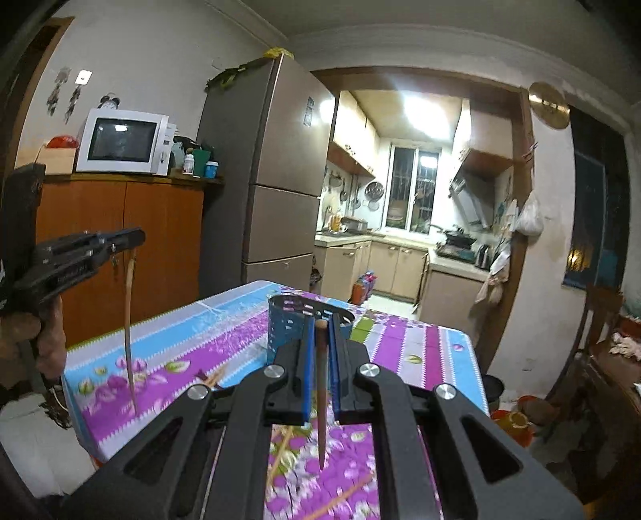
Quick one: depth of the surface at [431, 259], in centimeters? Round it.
179 cm.

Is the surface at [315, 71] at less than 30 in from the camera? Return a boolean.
False

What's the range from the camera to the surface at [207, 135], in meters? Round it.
1.16 m.

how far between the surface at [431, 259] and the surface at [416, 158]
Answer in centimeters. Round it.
228 cm.

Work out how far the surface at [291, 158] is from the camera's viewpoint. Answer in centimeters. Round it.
115 cm.

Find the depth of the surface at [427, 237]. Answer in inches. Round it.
135 in.

